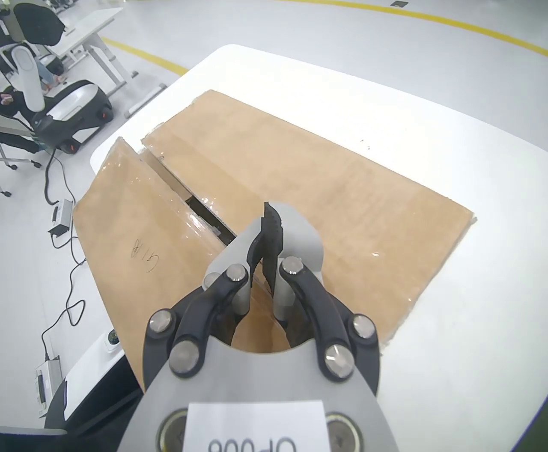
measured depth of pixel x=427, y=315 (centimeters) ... 24
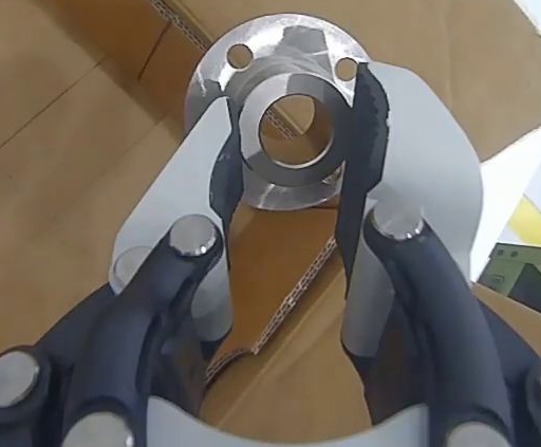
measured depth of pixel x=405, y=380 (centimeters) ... 8
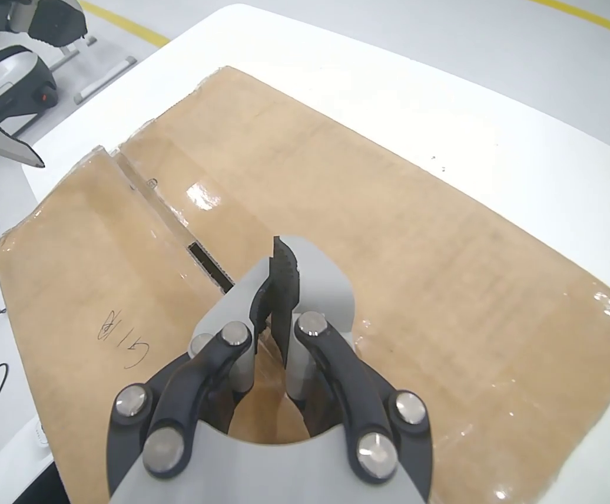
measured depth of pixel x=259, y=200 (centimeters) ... 17
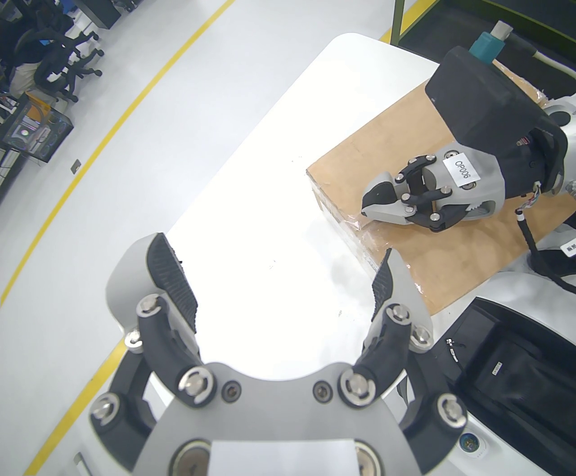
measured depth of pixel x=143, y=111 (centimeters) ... 167
